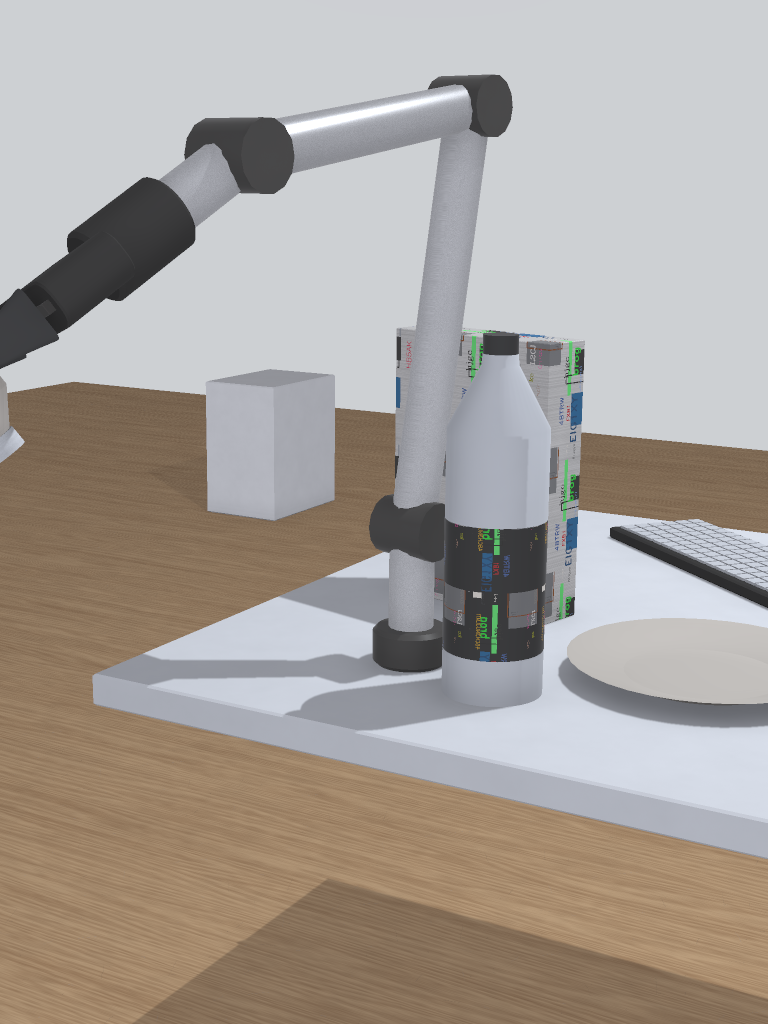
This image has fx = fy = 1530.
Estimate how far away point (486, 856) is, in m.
2.475
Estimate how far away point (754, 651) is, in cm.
142.8
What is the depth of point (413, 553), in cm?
136.1
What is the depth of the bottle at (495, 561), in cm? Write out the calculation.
Real size ≈ 31.4 cm
Opposite edges: (493, 706), (500, 332)
Size in the image = √((500 − 493)² + (706 − 332)²) = 374 px
Depth = focal length × real size / size in the image = 1530 × 31.4 / 374 = 128.5 cm
